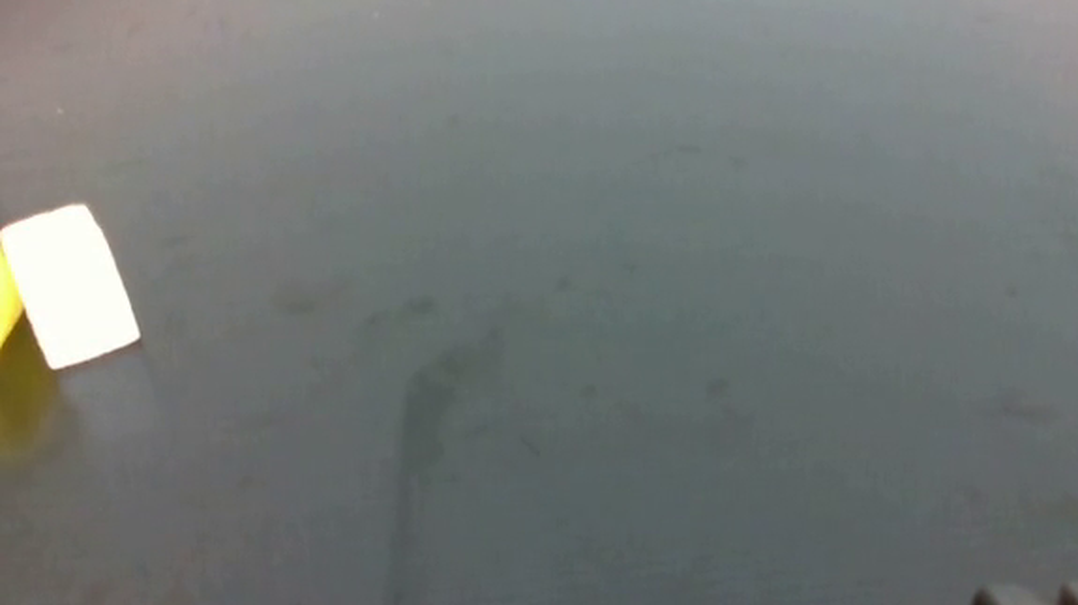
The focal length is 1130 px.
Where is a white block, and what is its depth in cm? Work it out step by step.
Location: (72, 285)
Opposite edges: (44, 214), (96, 357)
Span in pixels = √((96 − 44)² + (357 − 214)²) = 152 px
Actual span ≈ 4.7 cm
Distance = focal length × actual span / span in pixels = 1130 × 4.7 / 152 = 34.9 cm
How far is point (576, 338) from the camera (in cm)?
37.1
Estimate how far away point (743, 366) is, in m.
0.360
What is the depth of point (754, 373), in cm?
35.8
